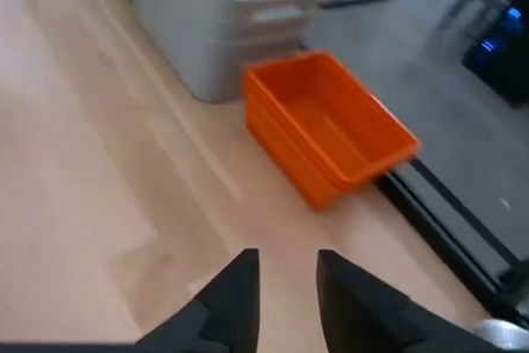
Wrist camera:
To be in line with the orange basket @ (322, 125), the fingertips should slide 8.1 centimeters right.
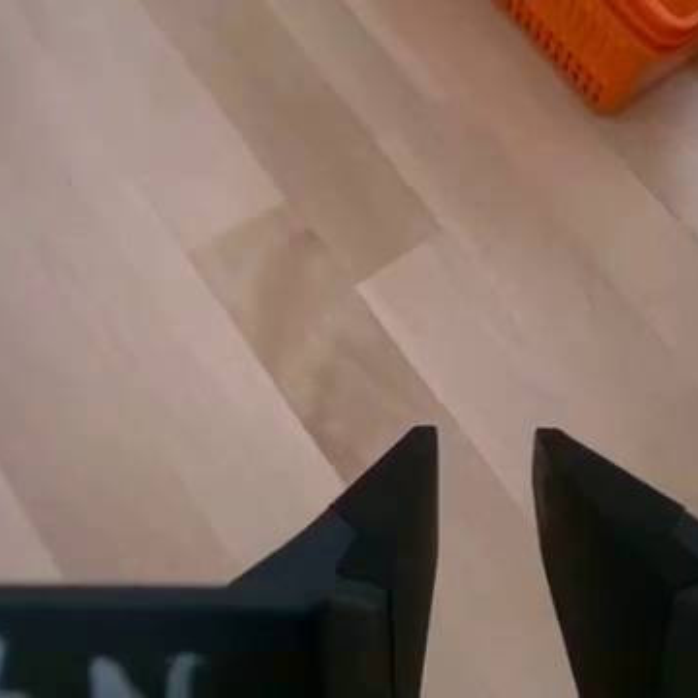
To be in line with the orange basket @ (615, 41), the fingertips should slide 6.9 centimeters right.
